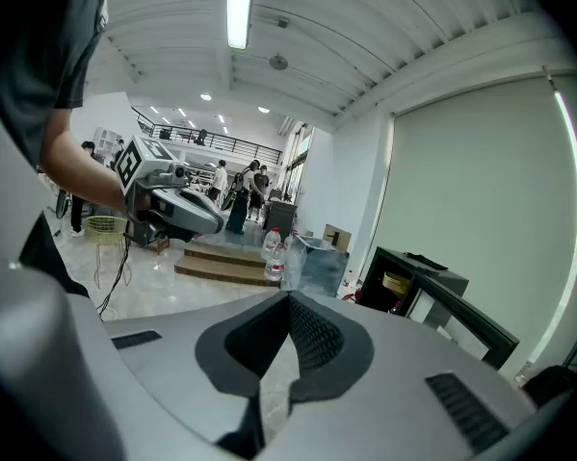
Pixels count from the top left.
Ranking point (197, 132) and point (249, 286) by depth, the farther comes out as point (197, 132).
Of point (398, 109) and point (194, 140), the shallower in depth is point (398, 109).
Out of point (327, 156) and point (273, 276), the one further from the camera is point (327, 156).
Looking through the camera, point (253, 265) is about 2.15 metres away.
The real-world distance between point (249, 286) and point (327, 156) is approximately 2.42 metres.
